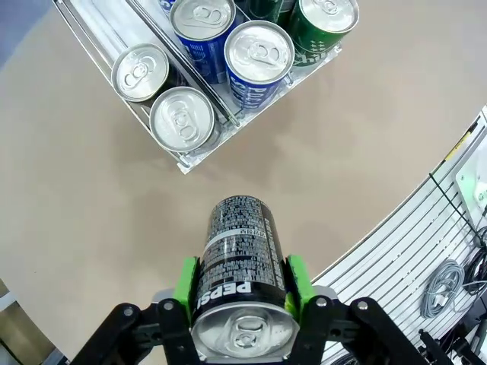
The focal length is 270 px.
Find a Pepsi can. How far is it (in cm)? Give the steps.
Location: (242, 262)
Edge pixels: (198, 279), (284, 279)
Size in the image = 284 - 198 = 86 px
Actual size: about 4.1 cm
Depth = focal length * actual size / size in the image = 270 * 4.1 / 86 = 12.9 cm
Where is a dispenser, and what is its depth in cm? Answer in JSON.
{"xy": [184, 163], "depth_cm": 32.6}
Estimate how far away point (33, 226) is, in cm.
34.1
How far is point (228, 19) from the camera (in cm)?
18.0
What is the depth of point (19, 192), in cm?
33.3
